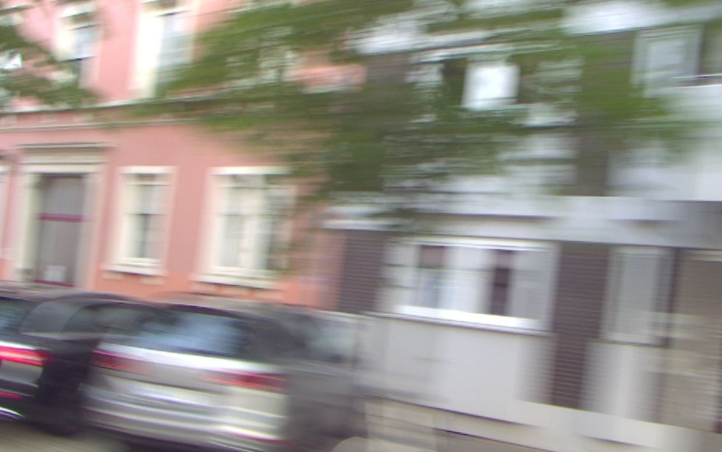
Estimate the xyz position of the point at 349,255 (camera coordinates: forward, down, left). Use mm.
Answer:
(12765, 479, 168)

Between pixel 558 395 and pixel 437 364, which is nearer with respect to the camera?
pixel 558 395

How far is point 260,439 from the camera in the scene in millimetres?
6548

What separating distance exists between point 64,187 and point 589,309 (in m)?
13.6

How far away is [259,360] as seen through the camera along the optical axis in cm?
671

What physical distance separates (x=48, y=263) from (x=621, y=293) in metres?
13.3

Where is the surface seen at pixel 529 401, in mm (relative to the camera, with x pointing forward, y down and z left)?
(10370, 2333, -2345)

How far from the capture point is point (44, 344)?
293 inches

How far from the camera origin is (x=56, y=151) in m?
17.8

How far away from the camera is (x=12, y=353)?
720cm

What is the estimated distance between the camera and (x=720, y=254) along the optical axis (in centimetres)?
939

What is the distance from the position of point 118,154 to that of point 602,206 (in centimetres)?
1040

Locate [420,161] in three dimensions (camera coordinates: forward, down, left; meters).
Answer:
(7.14, -0.56, -0.56)

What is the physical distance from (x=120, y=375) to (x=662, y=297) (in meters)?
6.63

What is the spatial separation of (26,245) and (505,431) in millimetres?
12562

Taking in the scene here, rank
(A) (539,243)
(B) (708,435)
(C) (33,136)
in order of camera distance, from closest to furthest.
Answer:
(B) (708,435)
(A) (539,243)
(C) (33,136)

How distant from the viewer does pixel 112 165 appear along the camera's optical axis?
16658mm

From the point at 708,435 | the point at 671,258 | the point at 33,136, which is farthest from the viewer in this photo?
the point at 33,136

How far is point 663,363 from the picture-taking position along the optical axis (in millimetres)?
9604

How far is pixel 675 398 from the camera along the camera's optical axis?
932 cm

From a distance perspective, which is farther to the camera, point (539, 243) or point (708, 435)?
point (539, 243)

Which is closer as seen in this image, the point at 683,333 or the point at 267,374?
the point at 267,374

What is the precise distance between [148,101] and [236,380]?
2.74 metres
